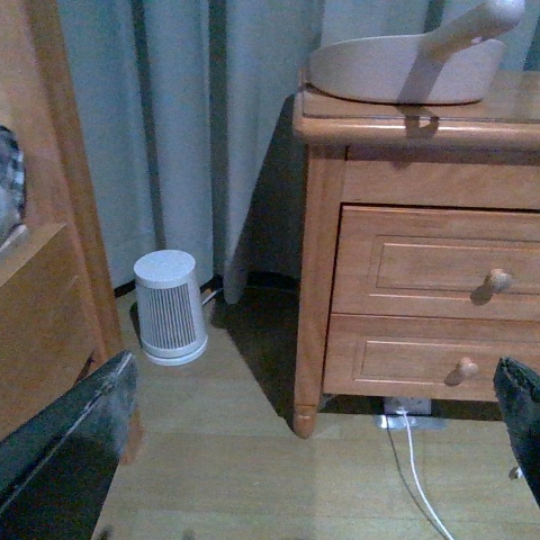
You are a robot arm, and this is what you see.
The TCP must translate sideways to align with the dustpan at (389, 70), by 10.7 centimetres right.
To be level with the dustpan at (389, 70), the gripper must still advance 41.6 centimetres.
